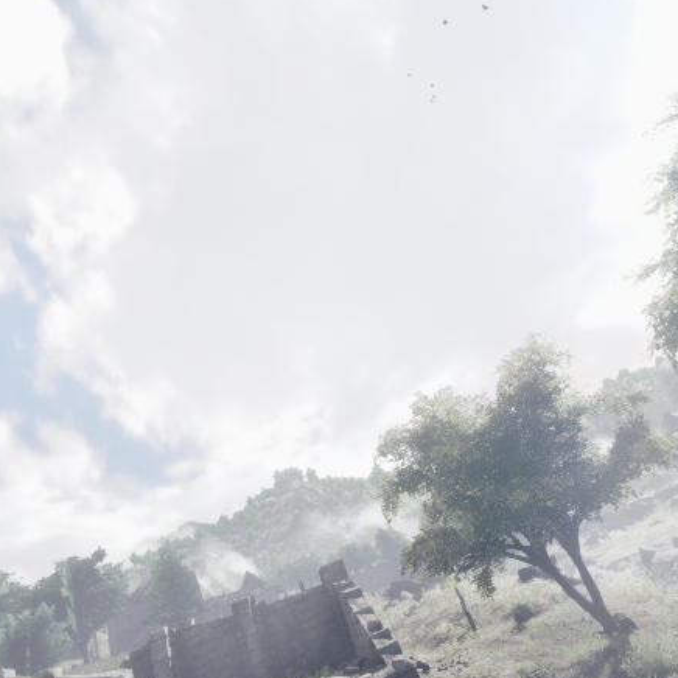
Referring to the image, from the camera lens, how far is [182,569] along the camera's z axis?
39.3 metres

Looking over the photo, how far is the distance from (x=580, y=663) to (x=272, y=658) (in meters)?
15.4

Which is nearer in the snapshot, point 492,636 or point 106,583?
point 492,636

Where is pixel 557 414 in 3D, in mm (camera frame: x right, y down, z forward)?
(6584, 2409, 15520)

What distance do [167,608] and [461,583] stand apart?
76.8 feet

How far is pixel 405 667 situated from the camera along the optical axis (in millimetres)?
16157

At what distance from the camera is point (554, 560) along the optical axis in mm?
28077

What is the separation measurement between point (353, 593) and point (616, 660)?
11.3 meters

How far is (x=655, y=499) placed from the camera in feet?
263

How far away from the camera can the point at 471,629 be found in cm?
2278

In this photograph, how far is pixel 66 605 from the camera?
151ft

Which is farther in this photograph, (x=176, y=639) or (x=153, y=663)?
(x=176, y=639)

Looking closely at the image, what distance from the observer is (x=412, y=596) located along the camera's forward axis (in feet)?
139

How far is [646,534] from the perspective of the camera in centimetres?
6046

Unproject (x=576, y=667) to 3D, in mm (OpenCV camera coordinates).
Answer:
(6628, 9359, 13962)

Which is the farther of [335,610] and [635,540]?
[635,540]

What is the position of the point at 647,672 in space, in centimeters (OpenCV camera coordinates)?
(728, 800, 1187)

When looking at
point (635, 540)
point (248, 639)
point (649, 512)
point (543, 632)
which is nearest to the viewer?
point (543, 632)

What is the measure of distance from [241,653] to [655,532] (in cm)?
5553

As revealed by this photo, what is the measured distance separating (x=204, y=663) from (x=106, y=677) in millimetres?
9575

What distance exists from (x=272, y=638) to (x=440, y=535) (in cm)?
1275

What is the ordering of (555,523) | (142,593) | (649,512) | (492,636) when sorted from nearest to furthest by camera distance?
(555,523) → (492,636) → (142,593) → (649,512)

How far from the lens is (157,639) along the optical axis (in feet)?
74.4
